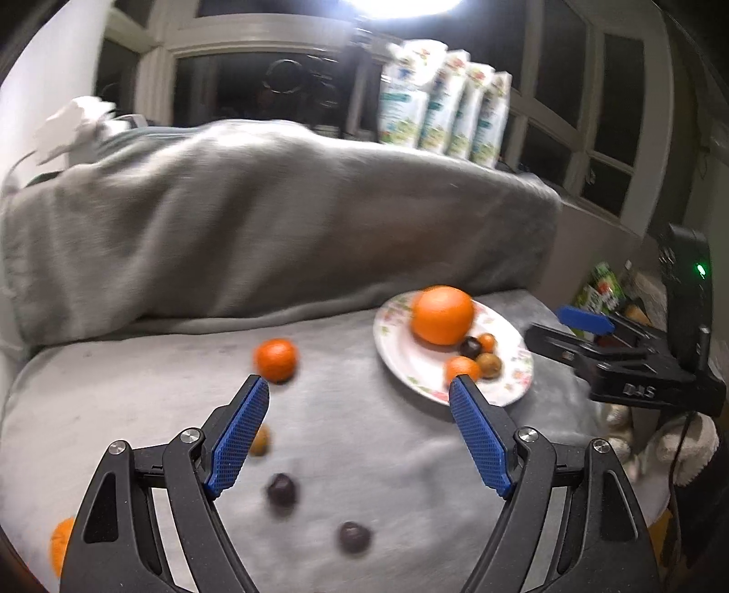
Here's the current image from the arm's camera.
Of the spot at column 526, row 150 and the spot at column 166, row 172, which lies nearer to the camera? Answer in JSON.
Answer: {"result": "spot at column 166, row 172"}
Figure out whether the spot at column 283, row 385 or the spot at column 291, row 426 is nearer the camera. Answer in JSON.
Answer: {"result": "spot at column 291, row 426"}
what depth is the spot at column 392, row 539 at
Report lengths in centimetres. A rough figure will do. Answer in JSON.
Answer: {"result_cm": 14}
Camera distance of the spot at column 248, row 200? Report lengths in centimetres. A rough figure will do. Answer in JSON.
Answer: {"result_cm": 23}
